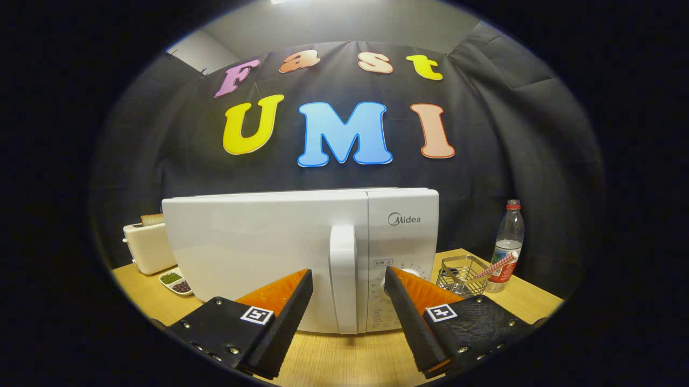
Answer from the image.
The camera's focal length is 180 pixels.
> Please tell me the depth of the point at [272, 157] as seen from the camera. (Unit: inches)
about 23.5 in
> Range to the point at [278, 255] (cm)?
about 15.4 cm
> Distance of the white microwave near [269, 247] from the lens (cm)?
about 15.3 cm
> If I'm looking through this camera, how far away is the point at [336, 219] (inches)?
about 6.0 in
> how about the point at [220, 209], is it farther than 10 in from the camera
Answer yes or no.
no
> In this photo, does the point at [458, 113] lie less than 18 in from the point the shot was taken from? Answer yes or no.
no
